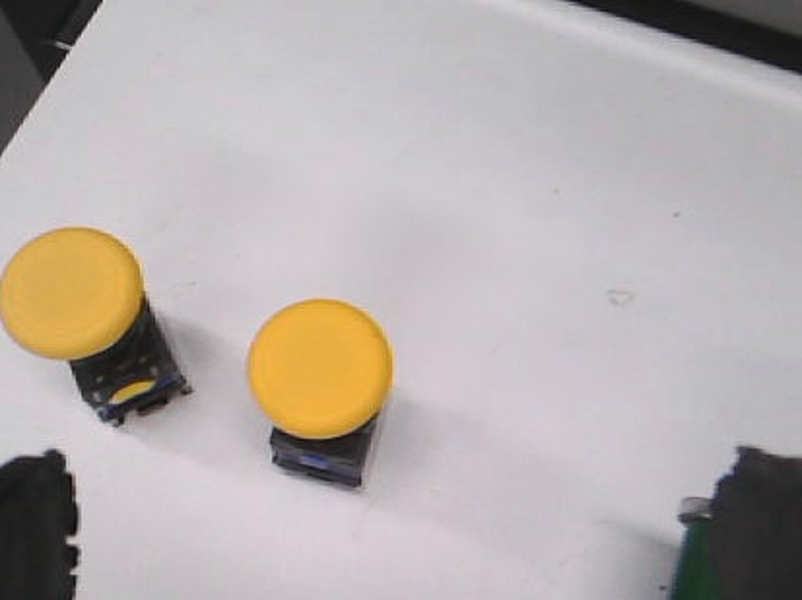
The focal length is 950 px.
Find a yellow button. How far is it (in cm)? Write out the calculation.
Pixel: (317, 362)
Endpoints: (249, 368), (391, 368)
Size in the image = 391 - 249 = 142 px
Physical size ≈ 3.6 cm
Distance from the camera = focal length * physical size / size in the image = 950 * 3.6 / 142 = 24.1 cm
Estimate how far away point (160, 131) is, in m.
0.361
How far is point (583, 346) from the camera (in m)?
0.330
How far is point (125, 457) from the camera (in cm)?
31.0
